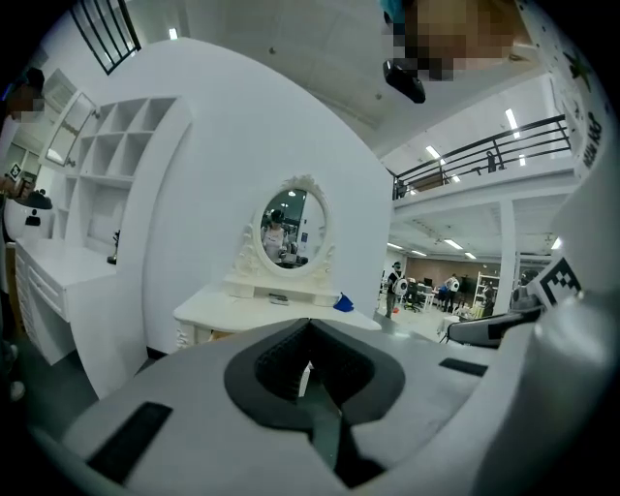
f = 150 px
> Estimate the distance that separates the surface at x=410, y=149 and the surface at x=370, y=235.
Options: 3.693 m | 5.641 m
5.641 m
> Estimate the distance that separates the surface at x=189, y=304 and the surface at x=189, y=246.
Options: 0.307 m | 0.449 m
0.449 m
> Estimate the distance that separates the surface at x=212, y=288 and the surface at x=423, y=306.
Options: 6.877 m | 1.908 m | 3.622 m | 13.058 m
6.877 m
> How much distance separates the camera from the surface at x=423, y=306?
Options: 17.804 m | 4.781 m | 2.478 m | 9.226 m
4.781 m
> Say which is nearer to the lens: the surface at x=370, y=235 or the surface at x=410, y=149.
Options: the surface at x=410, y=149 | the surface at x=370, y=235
the surface at x=370, y=235
